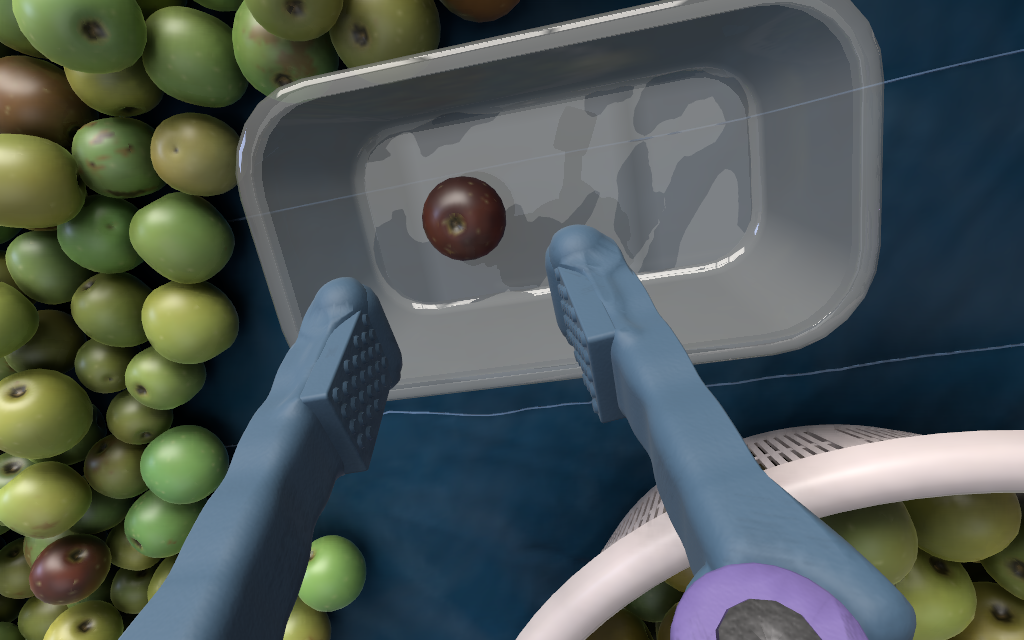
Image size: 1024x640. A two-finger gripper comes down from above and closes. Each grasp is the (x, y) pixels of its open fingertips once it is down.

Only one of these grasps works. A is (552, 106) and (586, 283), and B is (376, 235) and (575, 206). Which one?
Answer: B

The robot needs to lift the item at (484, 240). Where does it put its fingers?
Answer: [[427, 153], [512, 269]]

